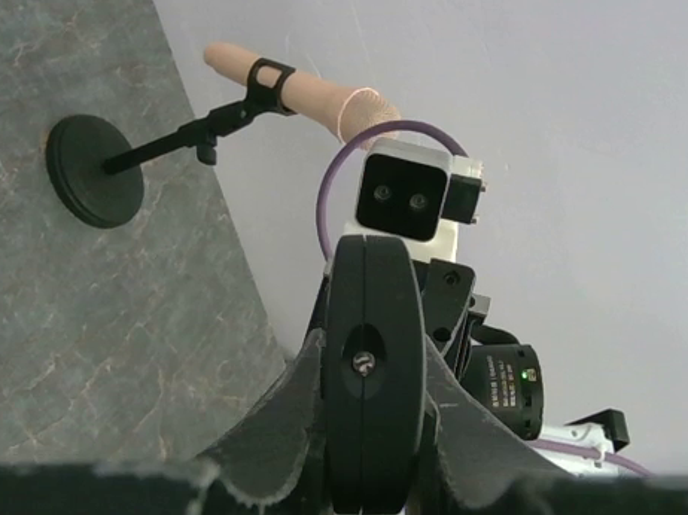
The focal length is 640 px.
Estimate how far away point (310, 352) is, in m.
0.12
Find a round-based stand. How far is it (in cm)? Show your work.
Location: (102, 197)
Edges: (71, 117), (116, 225)
Span in pixels = √((116 − 71)² + (225 − 117)²) = 117 px
Real span ≈ 11.2 cm
Depth = focal length × real span ÷ span in pixels = 640 × 11.2 ÷ 117 = 61.3 cm
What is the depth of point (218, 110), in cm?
58.0
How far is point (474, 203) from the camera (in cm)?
31.1
